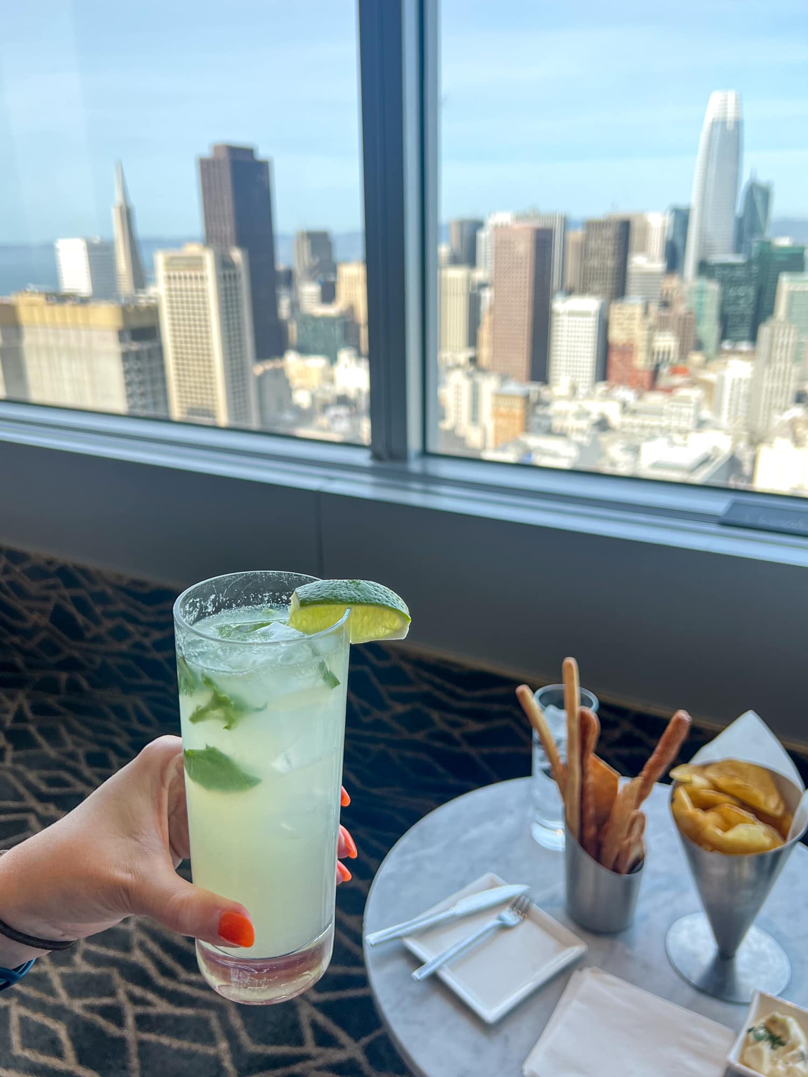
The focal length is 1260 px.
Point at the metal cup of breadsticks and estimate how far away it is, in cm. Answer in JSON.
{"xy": [600, 809], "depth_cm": 106.3}
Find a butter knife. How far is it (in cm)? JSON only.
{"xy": [449, 913], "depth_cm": 104.8}
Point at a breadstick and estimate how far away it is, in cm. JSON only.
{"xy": [572, 744], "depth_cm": 104.4}
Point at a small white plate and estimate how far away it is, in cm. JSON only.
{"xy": [497, 953], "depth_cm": 101.5}
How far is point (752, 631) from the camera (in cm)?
141.0
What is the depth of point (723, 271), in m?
1.524
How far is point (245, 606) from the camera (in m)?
0.832
